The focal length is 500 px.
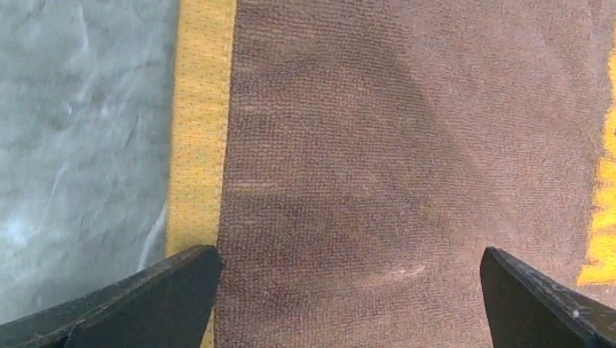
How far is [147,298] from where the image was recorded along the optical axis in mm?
112

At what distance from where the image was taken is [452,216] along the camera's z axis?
0.20 meters

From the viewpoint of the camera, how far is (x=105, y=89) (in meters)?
0.14

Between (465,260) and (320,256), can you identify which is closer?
(320,256)

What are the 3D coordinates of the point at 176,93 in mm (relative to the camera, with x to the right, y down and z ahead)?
(-37, -23, 147)

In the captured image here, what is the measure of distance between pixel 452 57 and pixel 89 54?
12.2 centimetres

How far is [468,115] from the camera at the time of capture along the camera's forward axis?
19.2 cm

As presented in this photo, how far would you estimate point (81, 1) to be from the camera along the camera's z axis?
0.14m

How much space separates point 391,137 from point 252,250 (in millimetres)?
63

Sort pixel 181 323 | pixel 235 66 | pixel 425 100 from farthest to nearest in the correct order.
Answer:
pixel 425 100 > pixel 235 66 > pixel 181 323

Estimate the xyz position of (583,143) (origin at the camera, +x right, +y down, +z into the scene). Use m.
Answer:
(0.131, -0.015, 0.223)

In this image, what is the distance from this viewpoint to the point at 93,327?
91mm

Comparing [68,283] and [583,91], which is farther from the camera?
[583,91]

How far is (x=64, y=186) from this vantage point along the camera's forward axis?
0.456ft

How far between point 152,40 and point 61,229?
5.7cm

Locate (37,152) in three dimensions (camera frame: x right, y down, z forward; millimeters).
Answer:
(-69, -5, 136)

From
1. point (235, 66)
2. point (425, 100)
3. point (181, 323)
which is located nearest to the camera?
point (181, 323)

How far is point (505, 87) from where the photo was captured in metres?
0.20

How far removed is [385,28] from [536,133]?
0.09 meters

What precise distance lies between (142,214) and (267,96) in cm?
5.1

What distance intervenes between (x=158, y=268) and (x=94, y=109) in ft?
0.16

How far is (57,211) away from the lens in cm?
13.9

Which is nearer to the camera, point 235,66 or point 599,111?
point 235,66
